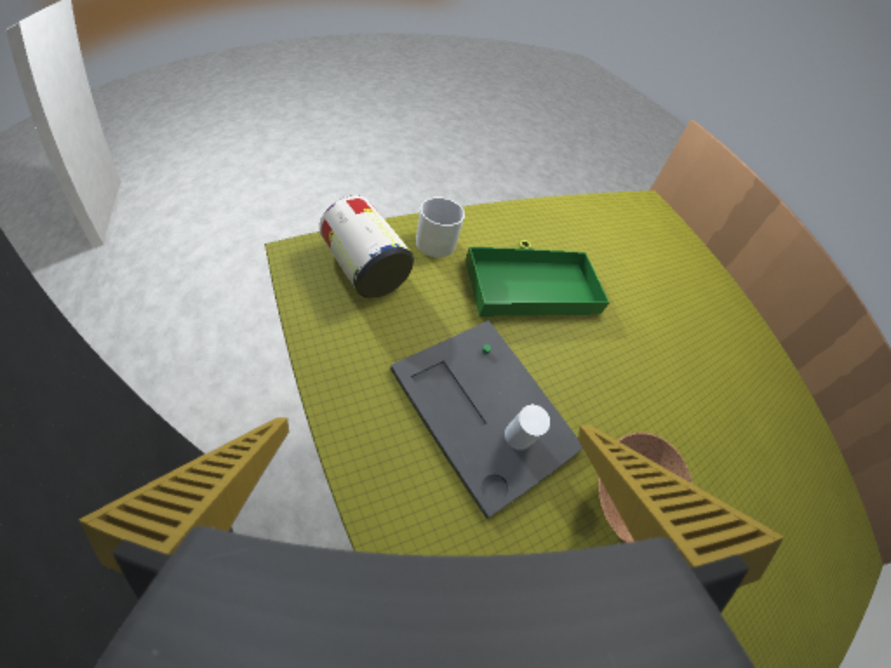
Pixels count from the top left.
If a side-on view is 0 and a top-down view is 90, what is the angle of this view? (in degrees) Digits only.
55

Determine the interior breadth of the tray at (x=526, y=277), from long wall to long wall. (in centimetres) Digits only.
8.8

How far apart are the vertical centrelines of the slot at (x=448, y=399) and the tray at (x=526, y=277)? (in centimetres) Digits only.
21.0

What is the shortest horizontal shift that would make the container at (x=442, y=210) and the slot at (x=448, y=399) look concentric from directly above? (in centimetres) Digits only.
23.1

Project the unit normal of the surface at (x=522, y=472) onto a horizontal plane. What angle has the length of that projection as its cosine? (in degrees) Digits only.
90

